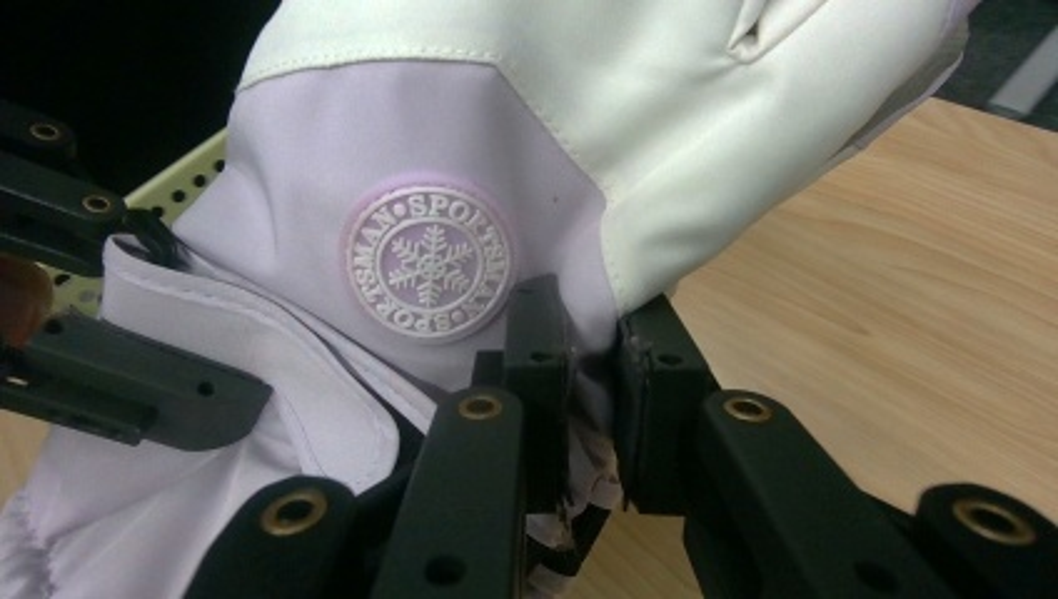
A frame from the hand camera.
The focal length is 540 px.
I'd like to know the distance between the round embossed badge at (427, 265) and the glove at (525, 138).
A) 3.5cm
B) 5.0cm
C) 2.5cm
C)
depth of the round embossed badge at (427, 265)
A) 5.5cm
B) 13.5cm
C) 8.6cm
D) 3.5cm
C)
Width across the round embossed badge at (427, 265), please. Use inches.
1.0in
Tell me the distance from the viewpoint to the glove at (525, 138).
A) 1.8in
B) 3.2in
B)
